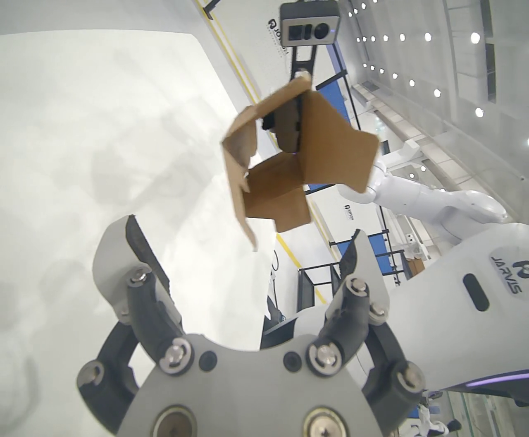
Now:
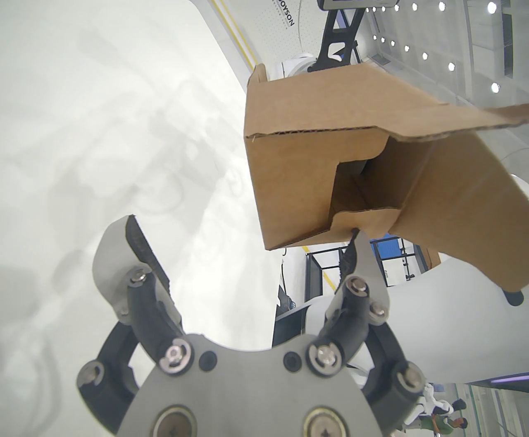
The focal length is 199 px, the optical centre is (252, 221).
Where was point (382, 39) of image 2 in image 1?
[371, 67]
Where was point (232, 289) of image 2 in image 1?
[221, 293]
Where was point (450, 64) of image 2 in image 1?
[436, 91]
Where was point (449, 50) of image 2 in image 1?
[434, 77]
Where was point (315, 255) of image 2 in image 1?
[307, 271]
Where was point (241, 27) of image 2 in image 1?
[239, 53]
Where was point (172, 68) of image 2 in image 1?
[174, 92]
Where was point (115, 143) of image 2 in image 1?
[120, 155]
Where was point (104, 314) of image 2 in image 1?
[102, 305]
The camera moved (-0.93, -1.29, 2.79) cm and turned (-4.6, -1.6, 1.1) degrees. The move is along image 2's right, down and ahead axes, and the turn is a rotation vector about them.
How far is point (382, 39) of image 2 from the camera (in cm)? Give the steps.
Match in image 1: (371, 67)
Lens distortion: too large to triangulate
Depth by eye ~ 476.7 cm
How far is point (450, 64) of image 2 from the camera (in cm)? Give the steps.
Match in image 1: (436, 91)
Lens distortion: too large to triangulate
Depth by eye ~ 369.1 cm
